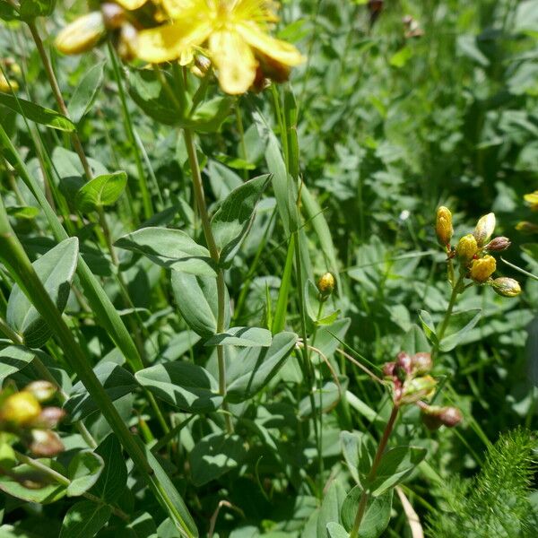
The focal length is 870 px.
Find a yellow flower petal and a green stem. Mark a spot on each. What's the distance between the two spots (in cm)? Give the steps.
Yellow flower petal: at (269, 45), depth ≈ 20.4 cm
Green stem: at (215, 257), depth ≈ 22.5 cm
Difference across the image ≈ 5.2 cm
Depth difference = 22.5 - 20.4 = 2.1 cm
Straight-line distance = √(difference across the image² + depth difference²) = √(5.2² + 2.1²) = 5.6 cm
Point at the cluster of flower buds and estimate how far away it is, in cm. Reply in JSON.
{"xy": [477, 252], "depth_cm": 24.0}
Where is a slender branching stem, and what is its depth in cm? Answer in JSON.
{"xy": [374, 471], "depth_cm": 21.3}
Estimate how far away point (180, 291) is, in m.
0.24
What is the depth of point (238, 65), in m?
0.20
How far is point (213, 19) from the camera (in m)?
0.21
